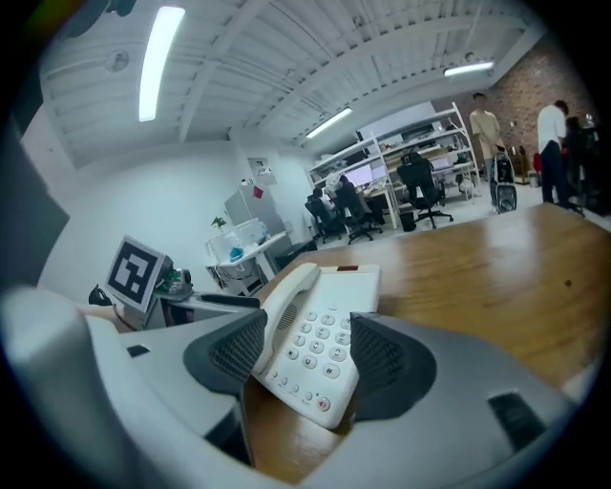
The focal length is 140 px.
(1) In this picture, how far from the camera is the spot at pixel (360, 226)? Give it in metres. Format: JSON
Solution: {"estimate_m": 2.4}
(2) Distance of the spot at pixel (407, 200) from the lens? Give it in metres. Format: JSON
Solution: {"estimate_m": 2.9}
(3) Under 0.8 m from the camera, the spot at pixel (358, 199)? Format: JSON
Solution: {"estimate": false}
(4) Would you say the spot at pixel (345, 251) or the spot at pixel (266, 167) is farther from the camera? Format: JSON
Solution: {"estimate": "spot at pixel (266, 167)"}
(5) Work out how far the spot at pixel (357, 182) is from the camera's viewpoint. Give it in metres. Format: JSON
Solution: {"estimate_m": 2.8}
